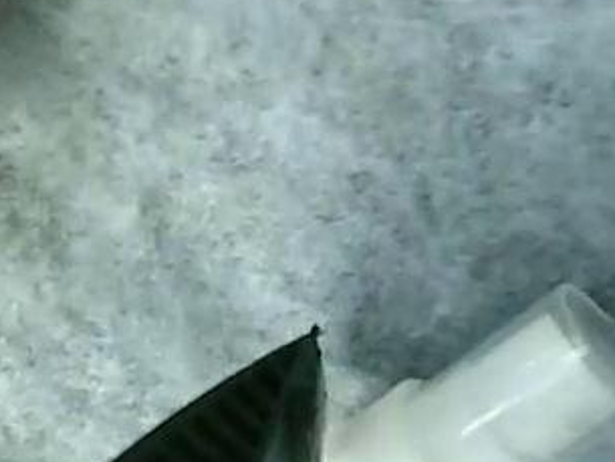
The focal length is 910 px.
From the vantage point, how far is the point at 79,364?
132mm

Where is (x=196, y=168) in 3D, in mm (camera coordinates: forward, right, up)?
(116, -14, 8)

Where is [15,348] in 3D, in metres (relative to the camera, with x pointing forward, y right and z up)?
(0.133, -0.042, -0.017)

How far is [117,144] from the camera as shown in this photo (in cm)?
11.7

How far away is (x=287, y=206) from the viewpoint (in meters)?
0.115

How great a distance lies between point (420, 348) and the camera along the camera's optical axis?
0.391ft

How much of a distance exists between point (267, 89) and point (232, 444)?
42mm

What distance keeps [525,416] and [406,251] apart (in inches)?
0.98

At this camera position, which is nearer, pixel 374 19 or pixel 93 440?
pixel 374 19

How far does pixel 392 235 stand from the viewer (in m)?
0.114

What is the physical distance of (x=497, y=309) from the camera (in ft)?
0.377

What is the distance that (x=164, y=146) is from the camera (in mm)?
116

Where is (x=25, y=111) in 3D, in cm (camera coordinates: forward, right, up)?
(11.8, -3.6, 1.5)

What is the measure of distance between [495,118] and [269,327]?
42 millimetres

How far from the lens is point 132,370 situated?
0.130 meters

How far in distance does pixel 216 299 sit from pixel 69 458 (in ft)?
0.125

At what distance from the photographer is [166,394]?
0.131 metres

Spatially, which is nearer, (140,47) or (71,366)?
(140,47)
